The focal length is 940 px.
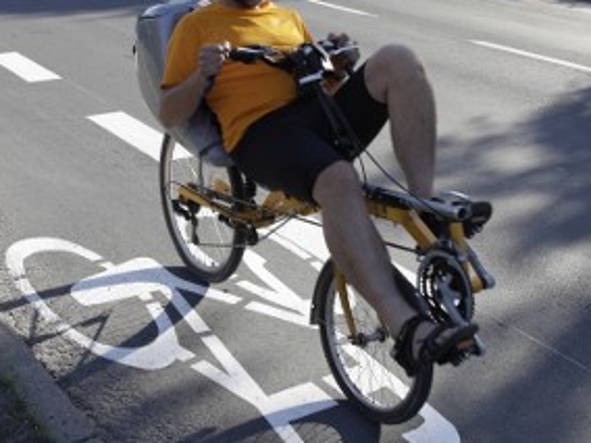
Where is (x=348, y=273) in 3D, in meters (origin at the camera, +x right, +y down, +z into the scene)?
(0.18, 0.17, 3.11)

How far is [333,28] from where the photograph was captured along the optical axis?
34.9 feet

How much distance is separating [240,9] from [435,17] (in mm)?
8301

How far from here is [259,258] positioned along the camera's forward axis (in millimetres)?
4616

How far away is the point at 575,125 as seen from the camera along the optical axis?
6952 millimetres

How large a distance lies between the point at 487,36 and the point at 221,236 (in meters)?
6.96

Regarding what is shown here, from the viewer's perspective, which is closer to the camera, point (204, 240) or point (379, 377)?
point (379, 377)

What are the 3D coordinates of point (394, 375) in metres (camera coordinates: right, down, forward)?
(0.36, 0.56, 3.48)

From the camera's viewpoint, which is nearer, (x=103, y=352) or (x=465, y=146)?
(x=103, y=352)

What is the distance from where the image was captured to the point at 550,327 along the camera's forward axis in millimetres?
4055

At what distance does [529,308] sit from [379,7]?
8.73 meters

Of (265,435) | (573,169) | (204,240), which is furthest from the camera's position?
(573,169)

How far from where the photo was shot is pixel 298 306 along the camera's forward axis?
13.6ft

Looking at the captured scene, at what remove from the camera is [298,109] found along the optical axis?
358 cm

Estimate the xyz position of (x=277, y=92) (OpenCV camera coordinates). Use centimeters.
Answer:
(-7, -50, 361)

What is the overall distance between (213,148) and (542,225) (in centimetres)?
211

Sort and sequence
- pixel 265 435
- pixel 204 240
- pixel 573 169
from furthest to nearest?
pixel 573 169 > pixel 204 240 > pixel 265 435

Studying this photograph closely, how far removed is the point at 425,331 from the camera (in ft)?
9.44

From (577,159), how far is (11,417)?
4.29 m

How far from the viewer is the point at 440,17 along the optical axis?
11727 mm

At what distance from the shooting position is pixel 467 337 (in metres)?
2.82

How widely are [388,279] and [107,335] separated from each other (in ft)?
4.55
